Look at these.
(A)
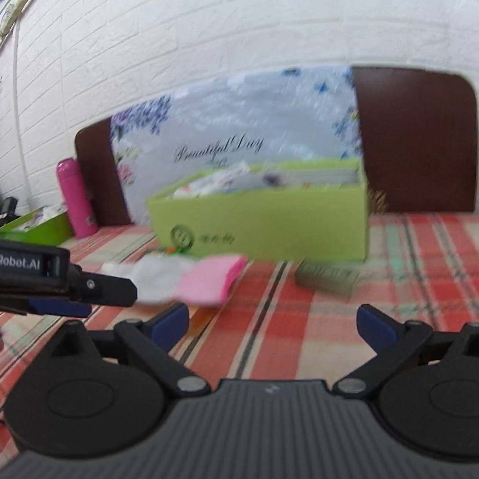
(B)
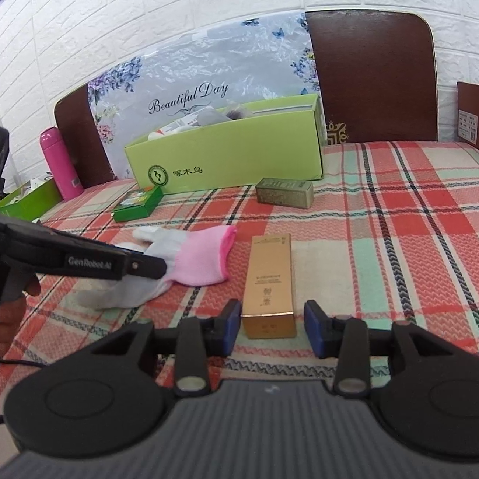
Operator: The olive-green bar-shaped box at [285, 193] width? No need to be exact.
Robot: ~29 mm
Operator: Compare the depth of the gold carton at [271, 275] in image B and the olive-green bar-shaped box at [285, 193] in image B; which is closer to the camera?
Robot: the gold carton
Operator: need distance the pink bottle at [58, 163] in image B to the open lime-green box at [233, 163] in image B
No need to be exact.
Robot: ~514 mm
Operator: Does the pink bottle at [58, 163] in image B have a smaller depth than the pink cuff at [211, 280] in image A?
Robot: no
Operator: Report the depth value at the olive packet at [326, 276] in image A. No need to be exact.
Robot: ~256 mm
